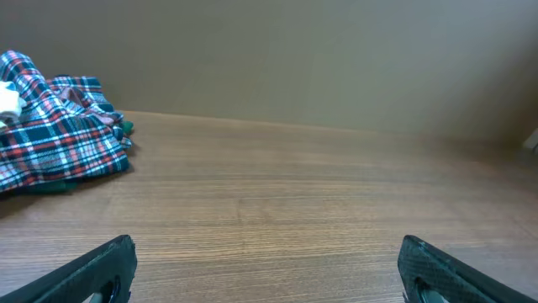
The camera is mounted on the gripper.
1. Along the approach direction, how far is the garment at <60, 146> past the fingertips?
22.3 cm.
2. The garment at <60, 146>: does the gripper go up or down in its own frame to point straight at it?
Down.
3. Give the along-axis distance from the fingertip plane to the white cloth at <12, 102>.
23.3 cm.
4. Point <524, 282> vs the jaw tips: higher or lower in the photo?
Lower.
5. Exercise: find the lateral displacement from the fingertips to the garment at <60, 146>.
25.1 cm left.
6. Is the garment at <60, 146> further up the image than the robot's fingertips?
Yes.
